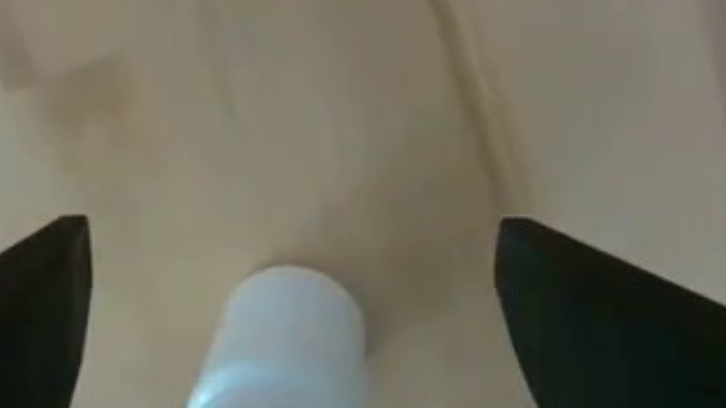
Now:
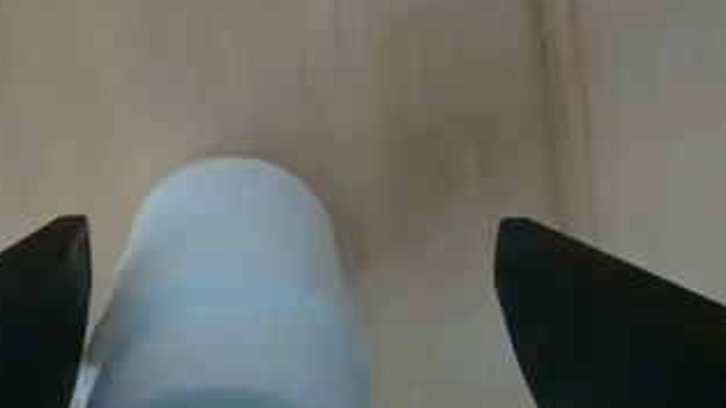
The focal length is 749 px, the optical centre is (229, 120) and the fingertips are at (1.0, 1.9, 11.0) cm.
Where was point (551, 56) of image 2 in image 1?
[497, 168]
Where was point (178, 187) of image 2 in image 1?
[244, 291]
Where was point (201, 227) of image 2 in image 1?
[258, 318]
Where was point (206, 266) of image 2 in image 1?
[259, 347]
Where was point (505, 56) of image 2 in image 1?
[465, 179]
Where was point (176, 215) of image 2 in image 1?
[242, 311]
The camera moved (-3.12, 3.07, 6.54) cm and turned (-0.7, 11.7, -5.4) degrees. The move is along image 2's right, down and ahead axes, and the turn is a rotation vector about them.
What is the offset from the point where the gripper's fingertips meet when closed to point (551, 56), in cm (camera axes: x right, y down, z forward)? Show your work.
Same point in image 1: (497, 168)
Lens distortion: small
With the camera's turn undone = (497, 168) rotated by (0.7, -11.7, 5.4) degrees = (329, 173)
Disparity in x = 329 − 551 = -222 px
Pixels from centre = 329 − 229 = 100 px
Depth = (focal length × move right − pixels from centre × move ahead) / disparity = (749 × (-3.12) − 100 × 6.54) / (-222) = (-2336.88 − 654) / (-222) = -2990.88 / (-222) = 13.5 cm
Right of the camera = (x − centre x) × depth / focal length = (551 − 229) × 13.5 / 749 = 5.8 cm
Down from the camera = (y − centre y) × depth / focal length = (56 − 120) × 13.5 / 749 = -1.2 cm
Offset = (right, down, depth) − fingertips = (5.8, -1.2, 13.5) − (1.0, 1.9, 11.0) = (4.8, -3.1, 2.5) cm
Between the fingers? no
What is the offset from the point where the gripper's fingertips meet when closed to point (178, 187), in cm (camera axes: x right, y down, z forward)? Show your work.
Same point in image 1: (244, 291)
Lens distortion: small
With the camera's turn undone = (244, 291) rotated by (0.7, -11.7, 5.4) degrees = (74, 278)
Disparity in x = 74 − 178 = -104 px
Pixels from centre = 74 − 229 = -155 px
Depth = (focal length × move right − pixels from centre × move ahead) / disparity = (749 × (-3.12) − (-155) × 6.54) / (-104) = (-2336.88 − (-1013.7)) / (-104) = -1323.18 / (-104) = 12.7 cm
Right of the camera = (x − centre x) × depth / focal length = (178 − 229) × 12.7 / 749 = -0.9 cm
Down from the camera = (y − centre y) × depth / focal length = (187 − 120) × 12.7 / 749 = 1.1 cm
Offset = (right, down, depth) − fingertips = (-0.9, 1.1, 12.7) − (1.0, 1.9, 11.0) = (-1.9, -0.8, 1.7) cm
Between the fingers? no
